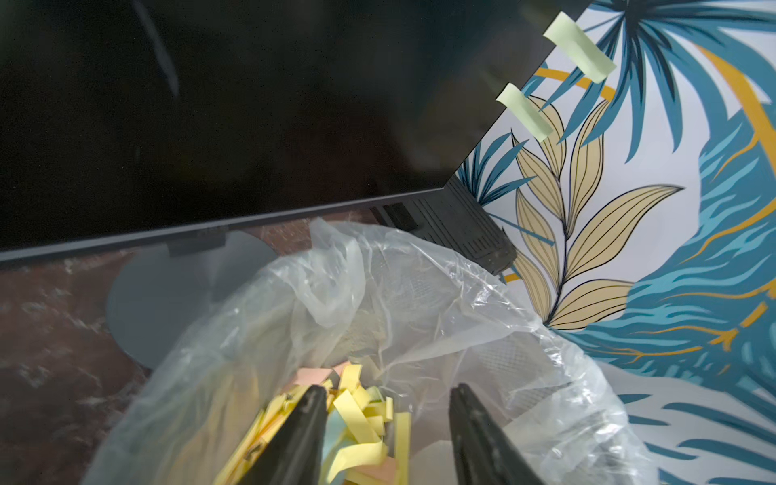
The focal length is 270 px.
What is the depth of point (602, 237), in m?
0.495
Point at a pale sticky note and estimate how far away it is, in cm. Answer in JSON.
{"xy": [564, 32], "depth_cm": 25.0}
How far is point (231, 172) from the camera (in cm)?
19.8
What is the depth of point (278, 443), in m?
0.067
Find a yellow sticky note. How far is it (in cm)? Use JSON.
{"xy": [365, 435], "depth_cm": 29.0}
